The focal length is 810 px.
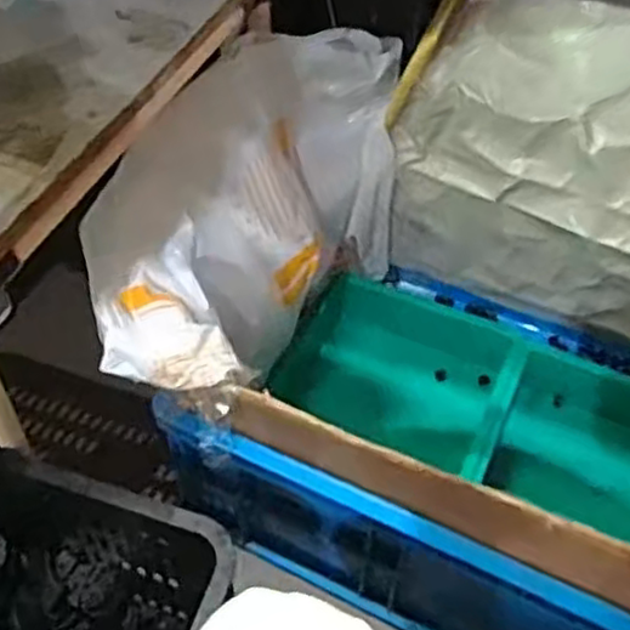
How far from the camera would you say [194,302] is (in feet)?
2.603

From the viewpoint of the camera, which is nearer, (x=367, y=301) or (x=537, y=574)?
(x=537, y=574)

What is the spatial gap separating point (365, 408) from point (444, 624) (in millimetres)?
308

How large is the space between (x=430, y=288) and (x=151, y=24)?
594 millimetres

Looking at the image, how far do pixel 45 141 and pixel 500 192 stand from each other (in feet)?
1.872

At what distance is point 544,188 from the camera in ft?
3.204

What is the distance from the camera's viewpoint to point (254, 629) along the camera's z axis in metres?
0.541

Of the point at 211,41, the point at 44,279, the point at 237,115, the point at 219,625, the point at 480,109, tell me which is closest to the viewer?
the point at 219,625

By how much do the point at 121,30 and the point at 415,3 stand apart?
37.2 cm

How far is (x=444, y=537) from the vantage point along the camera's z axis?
0.748 metres

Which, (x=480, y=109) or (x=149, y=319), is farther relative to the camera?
(x=480, y=109)

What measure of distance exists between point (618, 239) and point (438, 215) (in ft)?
0.721

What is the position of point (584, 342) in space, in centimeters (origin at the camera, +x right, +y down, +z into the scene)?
(35.4, 3.3, 111.1)

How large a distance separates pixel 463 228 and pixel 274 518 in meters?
0.445

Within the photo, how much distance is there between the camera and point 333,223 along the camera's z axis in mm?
1082

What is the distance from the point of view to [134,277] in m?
0.752

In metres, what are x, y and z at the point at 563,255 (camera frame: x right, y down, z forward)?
(0.304, -0.076, 1.021)

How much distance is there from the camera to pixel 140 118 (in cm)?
69.1

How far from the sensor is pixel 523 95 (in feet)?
3.135

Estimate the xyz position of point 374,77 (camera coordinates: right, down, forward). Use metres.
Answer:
(0.070, -0.283, 0.944)

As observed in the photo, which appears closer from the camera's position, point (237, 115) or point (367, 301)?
point (237, 115)

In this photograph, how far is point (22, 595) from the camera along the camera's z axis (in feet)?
2.531

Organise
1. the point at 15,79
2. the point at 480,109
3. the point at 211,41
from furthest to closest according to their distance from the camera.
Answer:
the point at 480,109 → the point at 211,41 → the point at 15,79
